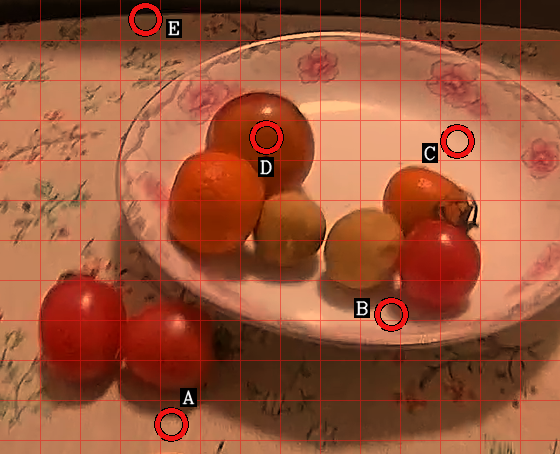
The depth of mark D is 23.6 cm.
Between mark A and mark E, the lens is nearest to mark A.
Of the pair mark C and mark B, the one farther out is mark C.
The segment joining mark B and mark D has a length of 7.7 cm.
